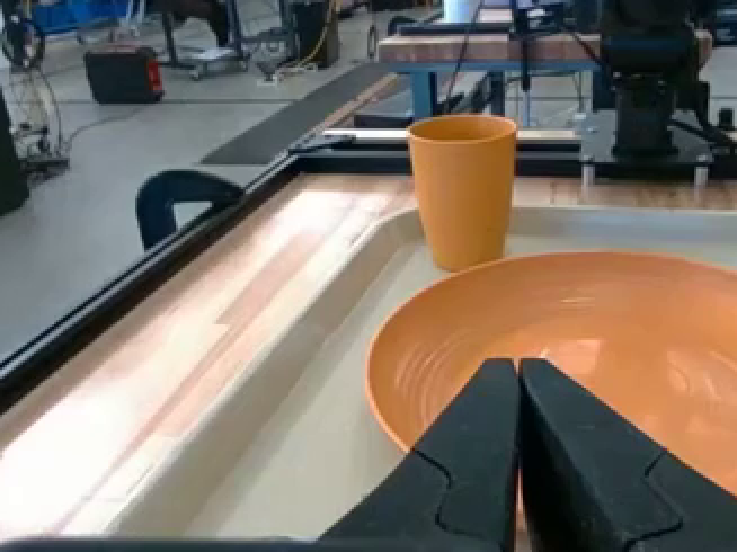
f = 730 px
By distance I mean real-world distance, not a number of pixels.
measured distance the spot at pixel (134, 82) to the spot at pixel (560, 269): 509 centimeters
the spot at pixel (134, 82) distance from viewpoint: 509 centimeters
nearest to cam (the spot at pixel (517, 253)|the spot at pixel (170, 372)): the spot at pixel (170, 372)
the spot at pixel (278, 118) distance from the spot at pixel (587, 215): 406 centimeters
the spot at pixel (278, 118)/the spot at pixel (210, 492) closer to camera: the spot at pixel (210, 492)
